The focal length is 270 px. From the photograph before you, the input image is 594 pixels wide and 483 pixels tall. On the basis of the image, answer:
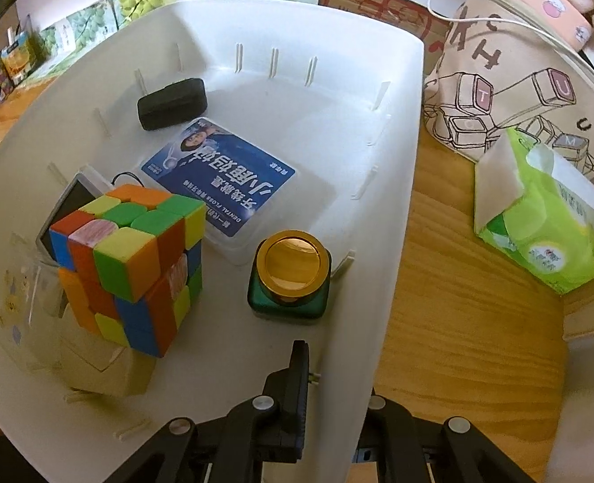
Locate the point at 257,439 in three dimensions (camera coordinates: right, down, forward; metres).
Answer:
(-0.012, 0.054, 0.061)

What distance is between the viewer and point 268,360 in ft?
0.453

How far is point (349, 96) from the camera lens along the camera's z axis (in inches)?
9.20

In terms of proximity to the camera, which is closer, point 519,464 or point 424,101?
point 519,464

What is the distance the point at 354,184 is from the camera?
7.38 inches

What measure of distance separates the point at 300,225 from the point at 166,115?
0.152 meters

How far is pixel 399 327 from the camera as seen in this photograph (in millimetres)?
162

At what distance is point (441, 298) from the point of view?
173 millimetres

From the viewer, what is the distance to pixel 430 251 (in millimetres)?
187

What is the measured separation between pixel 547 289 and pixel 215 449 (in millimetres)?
303

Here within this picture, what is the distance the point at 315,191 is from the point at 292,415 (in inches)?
5.38

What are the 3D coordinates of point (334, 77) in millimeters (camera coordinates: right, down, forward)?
(32, -157, 226)

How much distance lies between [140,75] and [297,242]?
0.234 meters

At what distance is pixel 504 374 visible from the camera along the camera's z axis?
0.151 metres

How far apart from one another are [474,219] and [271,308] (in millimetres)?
189

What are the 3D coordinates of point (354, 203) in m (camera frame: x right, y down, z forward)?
(0.037, -0.025, 0.179)

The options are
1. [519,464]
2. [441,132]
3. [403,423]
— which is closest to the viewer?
[403,423]

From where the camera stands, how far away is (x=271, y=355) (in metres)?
0.139

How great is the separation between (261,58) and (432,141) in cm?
18.9

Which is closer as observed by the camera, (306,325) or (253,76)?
(306,325)

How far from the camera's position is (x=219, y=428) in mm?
65

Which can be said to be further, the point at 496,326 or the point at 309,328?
the point at 496,326

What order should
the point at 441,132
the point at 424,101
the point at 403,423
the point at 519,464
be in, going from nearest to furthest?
the point at 403,423 → the point at 519,464 → the point at 441,132 → the point at 424,101
